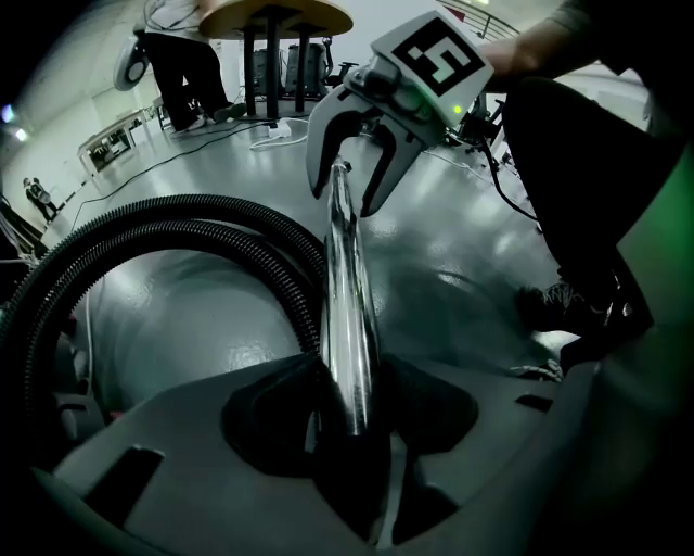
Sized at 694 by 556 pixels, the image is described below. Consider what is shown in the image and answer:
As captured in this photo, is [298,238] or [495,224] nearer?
[298,238]

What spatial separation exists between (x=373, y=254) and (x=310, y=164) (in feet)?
0.51

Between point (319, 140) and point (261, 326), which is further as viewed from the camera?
point (261, 326)

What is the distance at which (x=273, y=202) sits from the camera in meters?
0.29

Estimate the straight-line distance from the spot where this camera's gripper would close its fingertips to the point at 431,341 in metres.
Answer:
0.13

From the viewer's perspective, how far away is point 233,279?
0.635 feet

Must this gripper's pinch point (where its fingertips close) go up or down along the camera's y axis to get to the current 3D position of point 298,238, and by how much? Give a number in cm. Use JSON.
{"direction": "up", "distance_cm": 9.9}

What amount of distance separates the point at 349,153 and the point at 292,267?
51.9 centimetres

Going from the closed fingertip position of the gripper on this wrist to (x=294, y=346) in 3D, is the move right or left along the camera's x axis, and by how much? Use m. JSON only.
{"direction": "left", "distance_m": 0.064}

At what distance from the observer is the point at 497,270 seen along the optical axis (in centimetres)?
29.3

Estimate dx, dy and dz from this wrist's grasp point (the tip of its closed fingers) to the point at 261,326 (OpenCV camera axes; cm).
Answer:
(-10.4, 0.5, 6.1)

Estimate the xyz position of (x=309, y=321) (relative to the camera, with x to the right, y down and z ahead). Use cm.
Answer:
(-3.8, 4.8, 16.3)

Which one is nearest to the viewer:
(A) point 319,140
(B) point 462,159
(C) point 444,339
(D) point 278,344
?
(A) point 319,140

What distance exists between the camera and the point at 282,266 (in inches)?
7.09

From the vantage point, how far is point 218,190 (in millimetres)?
294

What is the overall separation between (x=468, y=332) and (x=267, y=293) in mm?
288

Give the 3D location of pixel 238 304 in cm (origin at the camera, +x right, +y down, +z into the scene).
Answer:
(-13.3, 3.6, 17.8)

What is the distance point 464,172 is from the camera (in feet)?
2.32

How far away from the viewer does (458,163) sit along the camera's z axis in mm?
794

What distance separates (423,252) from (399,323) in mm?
145

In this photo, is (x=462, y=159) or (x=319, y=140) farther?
(x=462, y=159)

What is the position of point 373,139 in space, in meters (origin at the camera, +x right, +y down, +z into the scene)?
(0.137, -0.679, 0.676)

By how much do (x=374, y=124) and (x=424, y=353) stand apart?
0.26 meters

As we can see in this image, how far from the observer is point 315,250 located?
19.6 centimetres

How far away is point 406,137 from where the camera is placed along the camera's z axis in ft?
0.40

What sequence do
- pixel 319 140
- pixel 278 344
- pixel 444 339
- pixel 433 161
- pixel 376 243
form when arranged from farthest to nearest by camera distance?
pixel 433 161 → pixel 376 243 → pixel 444 339 → pixel 278 344 → pixel 319 140

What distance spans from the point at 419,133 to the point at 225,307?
0.28m
